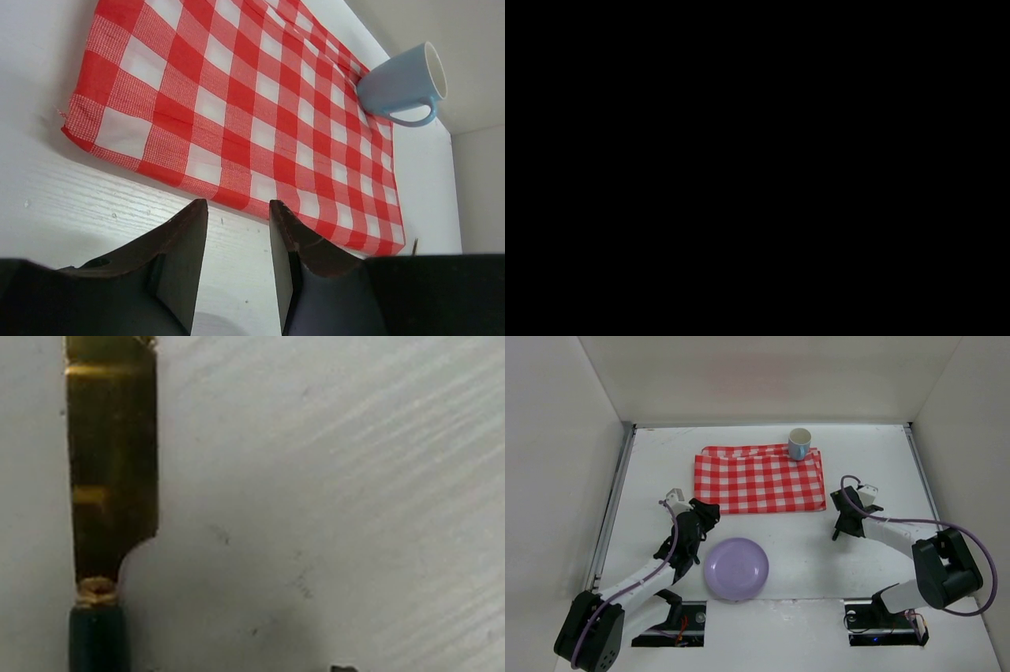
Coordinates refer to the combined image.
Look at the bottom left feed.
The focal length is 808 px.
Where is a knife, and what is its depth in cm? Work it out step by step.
Location: (111, 396)
Opposite edges: (66, 409), (156, 406)
Size in pixels = √((156 - 66)² + (409 - 406)²) = 90 px
Physical size ≈ 1.6 cm
Distance from the camera = focal length × physical size / size in pixels = 808 × 1.6 / 90 = 14.4 cm
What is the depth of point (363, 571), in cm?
15.3
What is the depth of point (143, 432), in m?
0.146
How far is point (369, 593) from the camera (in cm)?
15.4
